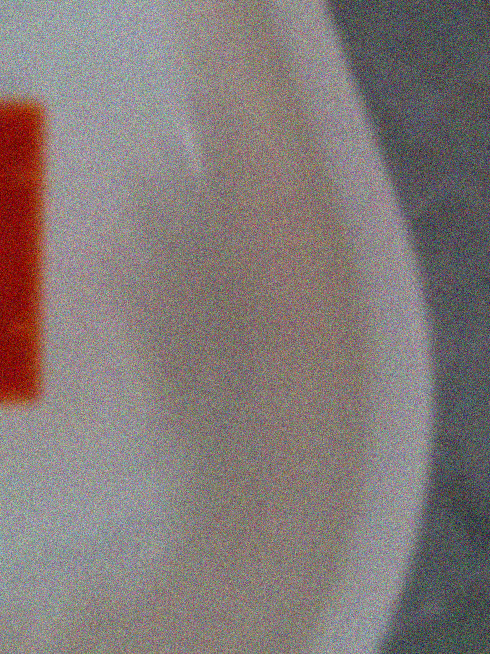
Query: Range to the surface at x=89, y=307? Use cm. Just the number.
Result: 12.5
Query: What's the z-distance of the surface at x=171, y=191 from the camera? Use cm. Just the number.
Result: 12.3
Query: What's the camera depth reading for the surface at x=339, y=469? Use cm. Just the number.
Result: 12.5
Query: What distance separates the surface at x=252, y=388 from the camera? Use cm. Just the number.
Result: 12.2
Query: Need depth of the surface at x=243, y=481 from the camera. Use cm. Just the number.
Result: 12.4
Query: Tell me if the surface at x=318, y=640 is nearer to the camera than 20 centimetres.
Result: yes
